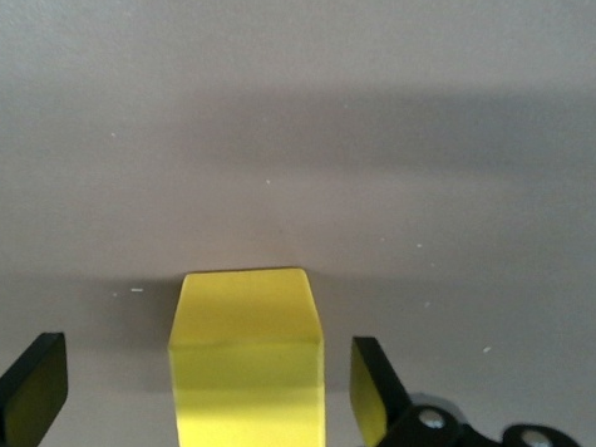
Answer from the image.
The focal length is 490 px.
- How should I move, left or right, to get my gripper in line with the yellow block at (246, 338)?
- Right
